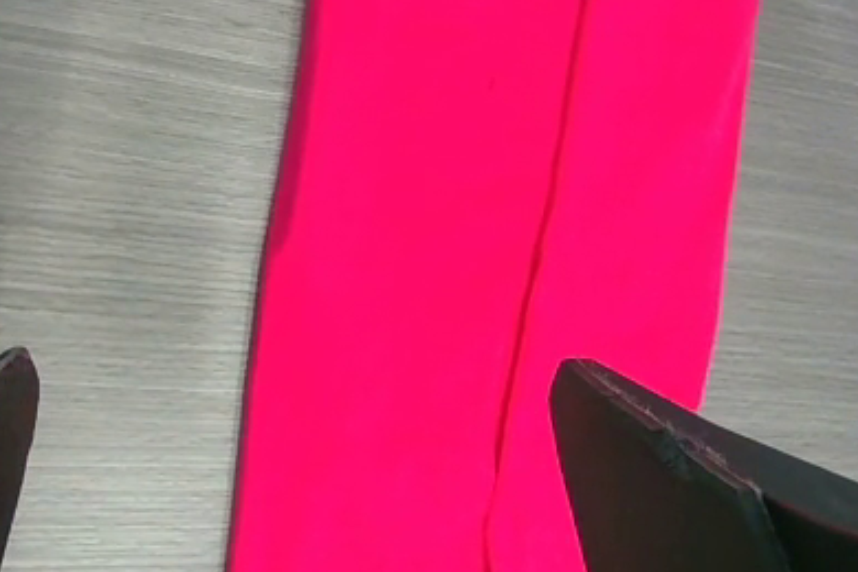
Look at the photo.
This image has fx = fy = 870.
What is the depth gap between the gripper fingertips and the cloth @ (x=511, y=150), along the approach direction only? It's 19.3 cm.
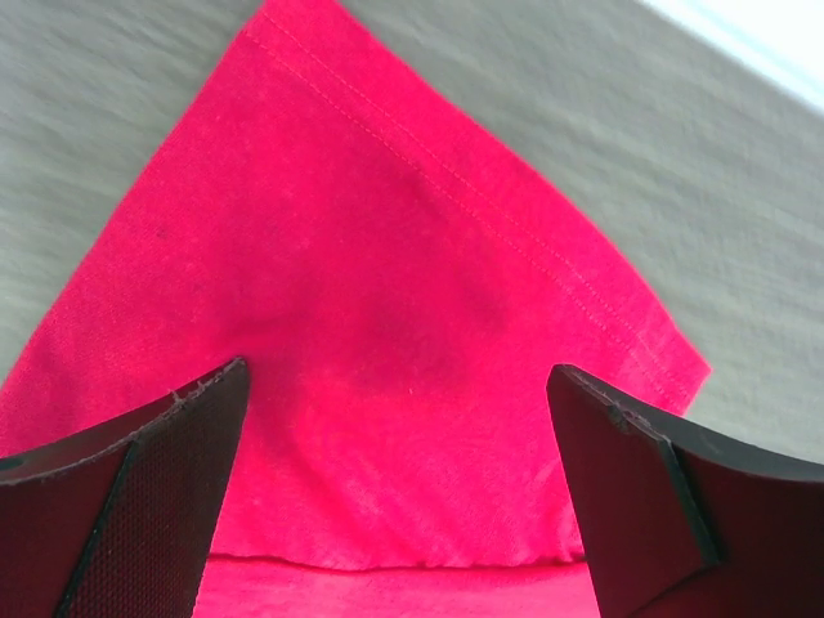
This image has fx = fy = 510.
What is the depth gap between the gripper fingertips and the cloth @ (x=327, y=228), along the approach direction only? It's 3.6 cm.
